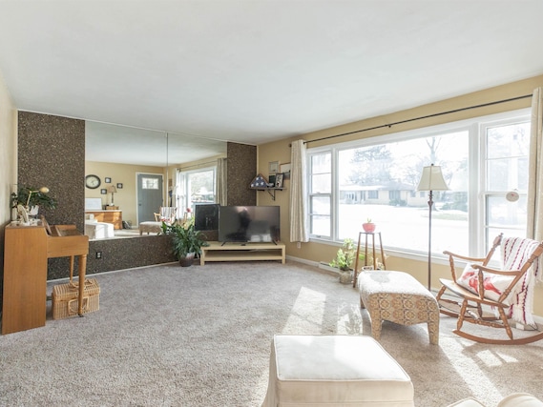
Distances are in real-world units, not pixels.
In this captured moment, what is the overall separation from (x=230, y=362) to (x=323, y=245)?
3.18 metres

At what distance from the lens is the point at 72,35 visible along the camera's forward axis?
6.79 ft

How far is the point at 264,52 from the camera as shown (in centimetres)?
233

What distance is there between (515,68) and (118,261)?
541 centimetres

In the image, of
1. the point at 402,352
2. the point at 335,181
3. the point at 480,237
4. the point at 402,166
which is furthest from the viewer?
the point at 335,181

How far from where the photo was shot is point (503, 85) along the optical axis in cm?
300

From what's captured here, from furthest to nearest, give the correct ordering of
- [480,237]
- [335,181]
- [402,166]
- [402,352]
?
[335,181] > [402,166] > [480,237] > [402,352]

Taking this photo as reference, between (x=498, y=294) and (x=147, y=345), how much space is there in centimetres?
291

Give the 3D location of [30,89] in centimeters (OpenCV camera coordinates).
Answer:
(-257, -122, 306)

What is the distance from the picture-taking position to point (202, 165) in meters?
5.61

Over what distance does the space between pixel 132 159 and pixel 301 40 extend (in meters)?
3.80

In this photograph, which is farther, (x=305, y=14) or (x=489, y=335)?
(x=489, y=335)

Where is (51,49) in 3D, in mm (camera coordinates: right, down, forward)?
(-1722, -1207, 2255)

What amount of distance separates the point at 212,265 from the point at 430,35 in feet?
14.1

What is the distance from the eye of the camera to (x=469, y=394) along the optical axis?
174 centimetres

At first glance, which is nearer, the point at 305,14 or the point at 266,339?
the point at 305,14

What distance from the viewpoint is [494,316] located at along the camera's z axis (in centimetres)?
288

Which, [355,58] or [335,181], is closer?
[355,58]

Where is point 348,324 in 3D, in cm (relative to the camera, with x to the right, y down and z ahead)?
(70, 111, 268)

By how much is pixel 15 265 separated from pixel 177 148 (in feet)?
10.5

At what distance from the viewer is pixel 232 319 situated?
276cm

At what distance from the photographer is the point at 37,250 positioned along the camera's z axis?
8.38ft

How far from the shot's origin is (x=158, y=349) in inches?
86.7
